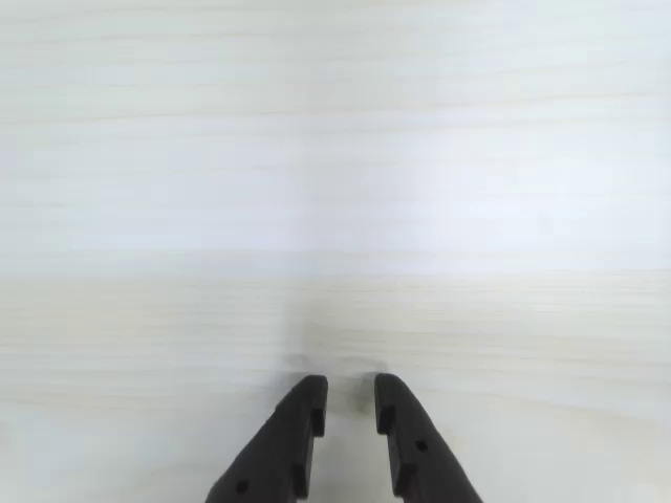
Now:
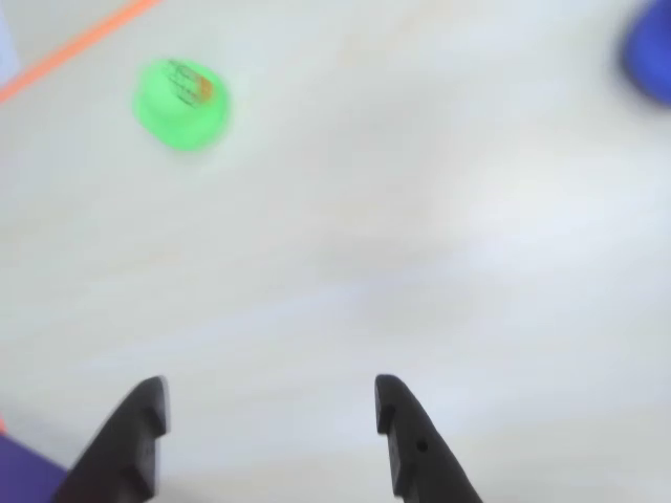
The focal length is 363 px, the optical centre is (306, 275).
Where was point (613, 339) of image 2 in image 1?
[648, 133]
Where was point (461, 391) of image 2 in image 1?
[398, 165]
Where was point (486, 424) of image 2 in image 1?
[418, 224]
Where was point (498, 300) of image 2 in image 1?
[505, 29]
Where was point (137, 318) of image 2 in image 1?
out of view
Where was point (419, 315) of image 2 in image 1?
[373, 25]
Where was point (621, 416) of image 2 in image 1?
[621, 253]
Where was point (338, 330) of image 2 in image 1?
[228, 21]
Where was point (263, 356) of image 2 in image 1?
[87, 43]
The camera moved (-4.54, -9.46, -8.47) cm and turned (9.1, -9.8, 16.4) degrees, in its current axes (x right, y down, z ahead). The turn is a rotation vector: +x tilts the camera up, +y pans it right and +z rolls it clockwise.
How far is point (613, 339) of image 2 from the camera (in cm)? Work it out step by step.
Match in image 1: (648, 133)
Lens distortion: too large to triangulate
Depth by eye ≈ 19.0 cm
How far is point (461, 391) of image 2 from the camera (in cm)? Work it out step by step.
Match in image 1: (398, 165)
Lens distortion: small
Without the rotation = (398, 165) rotated by (-9.1, 9.8, -16.4) degrees = (434, 191)
Disparity in y = 191 − 391 = -200 px
Pixels from centre = 191 − 275 = -84 px
Depth = (focal length × move down − pixels from centre × move ahead) / disparity = (363 × (-9.46) − (-84) × (-8.47)) / (-200) = (-3433.98 − 711.48) / (-200) = -4145.46 / (-200) = 20.7 cm
